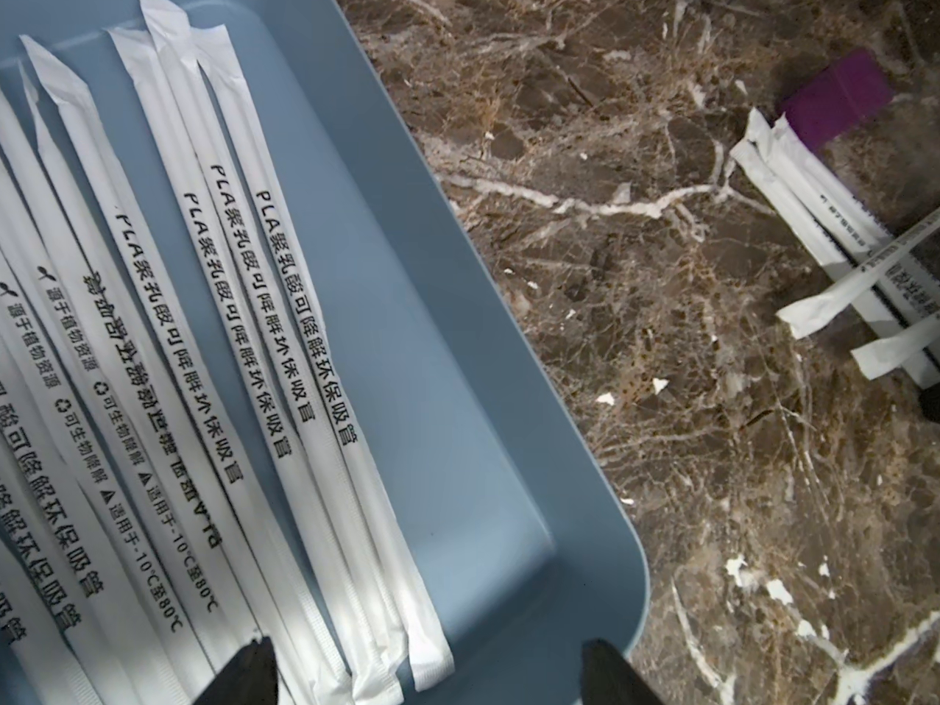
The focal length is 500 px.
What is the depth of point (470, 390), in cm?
18.9
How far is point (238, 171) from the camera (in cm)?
17.8
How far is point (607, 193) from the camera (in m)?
0.226
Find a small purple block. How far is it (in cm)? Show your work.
Location: (849, 93)
Endpoints: (819, 74), (857, 124)
Span in pixels = sqrt((857 - 819)^2 + (124 - 74)^2) = 63 px
Physical span: about 2.9 cm
Distance from the camera = focal length * physical span / span in pixels = 500 * 2.9 / 63 = 23.0 cm
